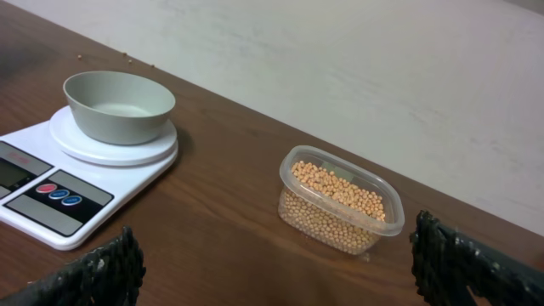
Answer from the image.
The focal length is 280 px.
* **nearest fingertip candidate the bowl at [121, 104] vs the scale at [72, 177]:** scale
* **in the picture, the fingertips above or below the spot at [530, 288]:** above
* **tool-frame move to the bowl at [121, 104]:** left by 0.204 m / down by 0.027 m / forward by 0.296 m
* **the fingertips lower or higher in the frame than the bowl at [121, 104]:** lower
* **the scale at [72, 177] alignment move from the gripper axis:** left by 0.201 m / down by 0.068 m
